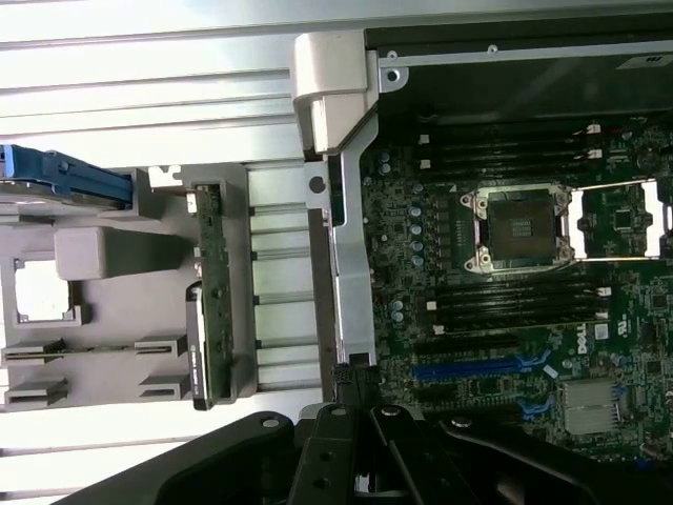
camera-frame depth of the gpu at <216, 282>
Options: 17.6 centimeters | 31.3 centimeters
31.3 centimeters

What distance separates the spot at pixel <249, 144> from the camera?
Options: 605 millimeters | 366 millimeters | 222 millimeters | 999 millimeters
366 millimeters

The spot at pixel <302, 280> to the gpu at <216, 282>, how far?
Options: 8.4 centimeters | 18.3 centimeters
8.4 centimeters

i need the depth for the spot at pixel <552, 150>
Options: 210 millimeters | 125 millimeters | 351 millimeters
351 millimeters

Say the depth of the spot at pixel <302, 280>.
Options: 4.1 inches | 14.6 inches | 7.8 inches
14.6 inches

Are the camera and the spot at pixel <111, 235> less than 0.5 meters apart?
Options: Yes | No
Yes

